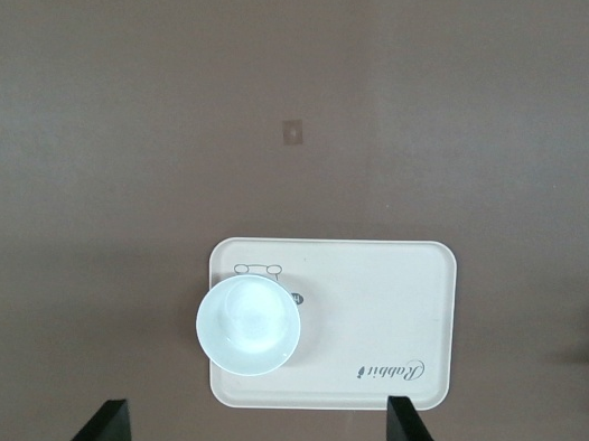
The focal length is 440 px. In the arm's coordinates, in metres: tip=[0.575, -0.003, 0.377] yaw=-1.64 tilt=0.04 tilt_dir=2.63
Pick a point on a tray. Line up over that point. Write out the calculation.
Tray: at (375, 299)
Where the gripper would land: (285, 253)
Gap right in the image ≈ 0.112 m
Gap up in the image ≈ -0.060 m
Image right, in the arm's axes = (cos(yaw), sin(yaw)) = (cos(-1.64), sin(-1.64)) = (-0.069, -0.998)
Image up, in the arm's axes = (-sin(yaw), cos(yaw)) = (0.998, -0.069)
Move = gap right · image right + gap up · image up = 0.112 · (-0.069, -0.998) + (-0.060) · (0.998, -0.069) = (-0.068, -0.108) m
Goal = tip + move = (0.575, -0.003) + (-0.068, -0.108) = (0.507, -0.111) m
Length of the move = √((-0.068)² + (-0.108)²) = 0.128 m
Lined up before moving (within 0.02 m)? 0.128 ≥ 0.02, so no
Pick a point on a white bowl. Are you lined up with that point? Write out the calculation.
White bowl: at (248, 315)
Where the gripper would land: (285, 253)
Gap right in the image ≈ -0.047 m
Gap up in the image ≈ -0.072 m
Image right, in the arm's axes = (cos(yaw), sin(yaw)) = (cos(-1.64), sin(-1.64)) = (-0.069, -0.998)
Image up, in the arm's axes = (-sin(yaw), cos(yaw)) = (0.998, -0.069)
Move = gap right · image right + gap up · image up = -0.047 · (-0.069, -0.998) + (-0.072) · (0.998, -0.069) = (-0.069, 0.052) m
Goal = tip + move = (0.575, -0.003) + (-0.069, 0.052) = (0.506, 0.049) m
Length of the move = √((-0.069)² + 0.052²) = 0.086 m
Lined up (within 0.02 m)? 0.086 ≥ 0.02, so no
